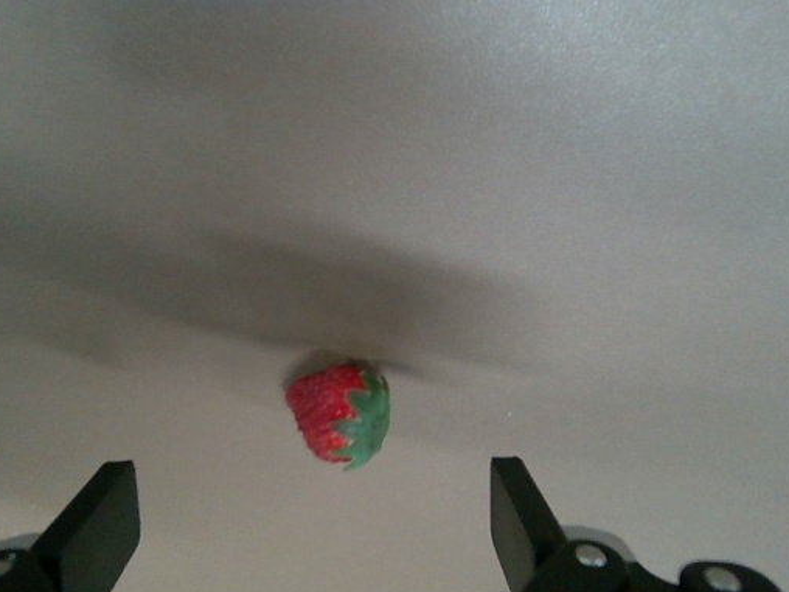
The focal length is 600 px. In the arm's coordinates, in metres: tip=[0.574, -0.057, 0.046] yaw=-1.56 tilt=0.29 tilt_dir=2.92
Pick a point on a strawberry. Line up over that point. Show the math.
Strawberry: pixel (339, 404)
Where the gripper would land: (324, 413)
Gap right in the image ≈ 0.004 m
Gap up in the image ≈ 0.003 m
Image right, in the arm's axes = (cos(yaw), sin(yaw)) = (cos(-1.56), sin(-1.56)) = (0.011, -1.000)
Image up, in the arm's axes = (-sin(yaw), cos(yaw)) = (1.000, 0.011)
Move = gap right * image right + gap up * image up = 0.004 * (0.011, -1.000) + 0.003 * (1.000, 0.011) = (0.003, -0.004) m
New position = tip + move = (0.574, -0.057) + (0.003, -0.004) = (0.577, -0.061) m
Length of the move = sqrt(0.003^2 + (-0.004)^2) = 0.005 m
Lined up before the move (within 0.02 m)? 0.005 < 0.02, so yes
